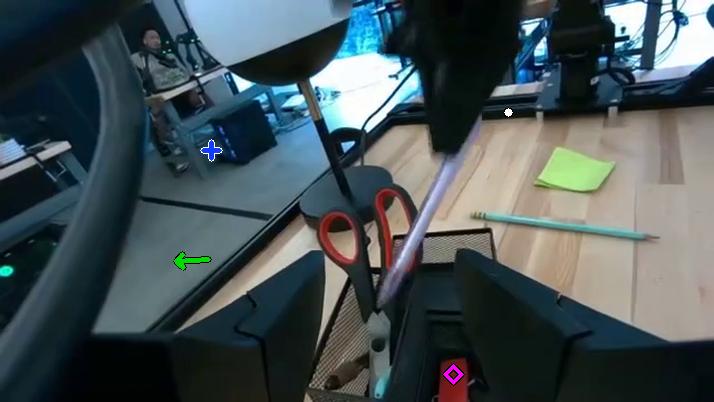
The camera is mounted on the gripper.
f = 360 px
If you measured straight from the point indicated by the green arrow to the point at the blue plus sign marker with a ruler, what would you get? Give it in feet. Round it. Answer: 6
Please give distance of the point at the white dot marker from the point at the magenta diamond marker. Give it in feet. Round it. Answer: 2
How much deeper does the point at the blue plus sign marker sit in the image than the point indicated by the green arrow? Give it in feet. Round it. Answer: 5
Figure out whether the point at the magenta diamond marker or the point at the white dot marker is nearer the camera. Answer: point at the magenta diamond marker
